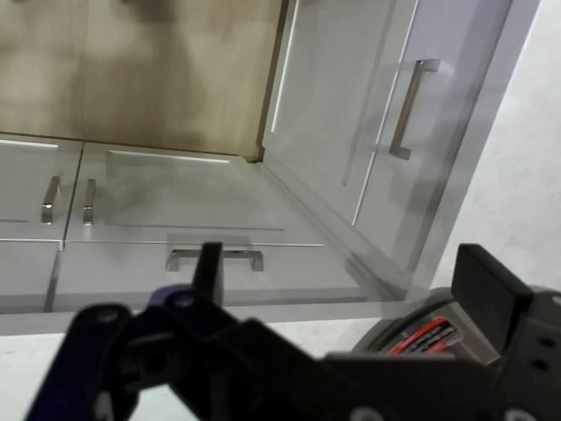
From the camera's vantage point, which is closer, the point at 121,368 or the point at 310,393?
the point at 310,393

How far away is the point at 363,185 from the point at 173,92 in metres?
0.739

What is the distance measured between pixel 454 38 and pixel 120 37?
3.011 ft

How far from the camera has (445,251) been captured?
1.846 feet

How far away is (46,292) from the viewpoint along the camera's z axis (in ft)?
1.669

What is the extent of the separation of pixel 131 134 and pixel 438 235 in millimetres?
987

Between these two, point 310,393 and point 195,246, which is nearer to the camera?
point 310,393

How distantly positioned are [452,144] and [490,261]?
45.9cm

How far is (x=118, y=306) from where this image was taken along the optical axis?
11.0cm

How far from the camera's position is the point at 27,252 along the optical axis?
58.1 cm

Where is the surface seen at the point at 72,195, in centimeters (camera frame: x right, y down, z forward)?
(-39.4, -2.8, 79.3)

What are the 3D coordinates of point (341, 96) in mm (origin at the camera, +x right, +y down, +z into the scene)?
(122, -231, 874)

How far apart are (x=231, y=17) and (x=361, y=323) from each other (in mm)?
1000

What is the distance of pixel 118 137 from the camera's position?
125.3 cm

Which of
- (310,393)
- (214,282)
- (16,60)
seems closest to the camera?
(310,393)

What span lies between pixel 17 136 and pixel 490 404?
1.268 metres

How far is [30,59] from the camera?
3.614 ft

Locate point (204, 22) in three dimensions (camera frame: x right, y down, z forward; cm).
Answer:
(-21.7, -53.7, 121.5)

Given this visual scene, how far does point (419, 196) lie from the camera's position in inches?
24.63

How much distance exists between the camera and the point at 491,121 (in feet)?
1.656

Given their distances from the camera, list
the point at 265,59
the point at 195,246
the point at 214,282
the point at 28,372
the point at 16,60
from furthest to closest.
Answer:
the point at 265,59 > the point at 16,60 > the point at 195,246 > the point at 28,372 > the point at 214,282

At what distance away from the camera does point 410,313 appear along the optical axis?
0.576 m

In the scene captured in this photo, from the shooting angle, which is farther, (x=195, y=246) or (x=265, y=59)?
(x=265, y=59)
